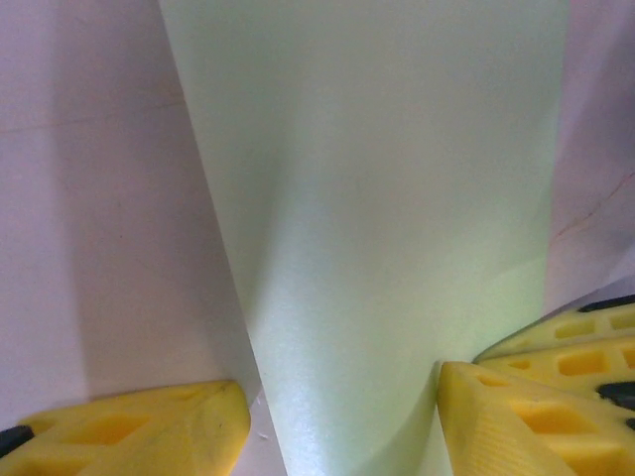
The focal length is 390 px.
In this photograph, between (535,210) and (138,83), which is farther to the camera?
(535,210)

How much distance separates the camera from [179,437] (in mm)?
67

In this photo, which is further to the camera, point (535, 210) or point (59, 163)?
point (535, 210)

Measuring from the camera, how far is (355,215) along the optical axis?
0.080m

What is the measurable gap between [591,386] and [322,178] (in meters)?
0.074

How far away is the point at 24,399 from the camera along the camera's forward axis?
7.0cm

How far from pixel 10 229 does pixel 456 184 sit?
0.084 meters

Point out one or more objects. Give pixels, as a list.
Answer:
- band [377,198]

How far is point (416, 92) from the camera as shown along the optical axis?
77 mm

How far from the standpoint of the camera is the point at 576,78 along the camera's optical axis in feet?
0.303

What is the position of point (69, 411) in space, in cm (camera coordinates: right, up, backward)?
(-4.5, -3.1, -7.0)

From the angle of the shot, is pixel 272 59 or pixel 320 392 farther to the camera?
pixel 320 392

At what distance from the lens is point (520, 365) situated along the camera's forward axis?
0.102 metres

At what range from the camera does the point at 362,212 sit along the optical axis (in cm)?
8.0

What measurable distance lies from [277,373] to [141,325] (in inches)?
1.19

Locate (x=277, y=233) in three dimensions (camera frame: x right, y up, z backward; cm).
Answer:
(-0.8, 0.1, -7.5)

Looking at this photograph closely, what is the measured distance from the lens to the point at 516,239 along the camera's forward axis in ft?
0.329
